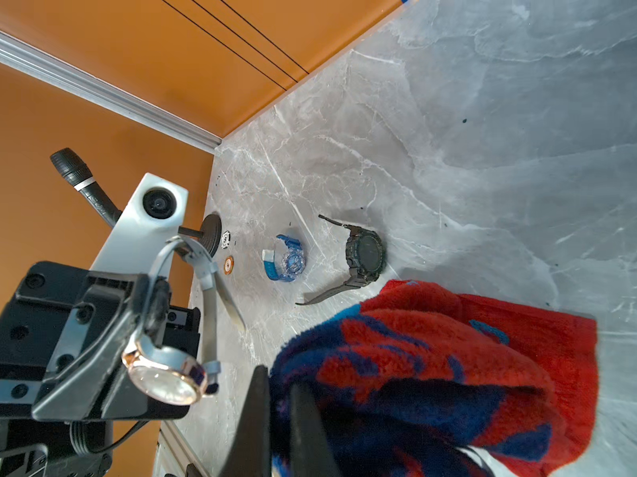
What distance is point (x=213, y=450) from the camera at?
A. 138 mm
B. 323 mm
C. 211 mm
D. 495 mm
D.
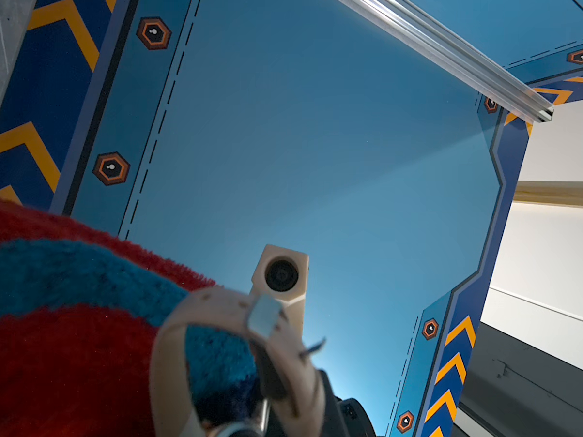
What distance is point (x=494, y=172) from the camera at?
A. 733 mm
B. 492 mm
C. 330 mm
A.
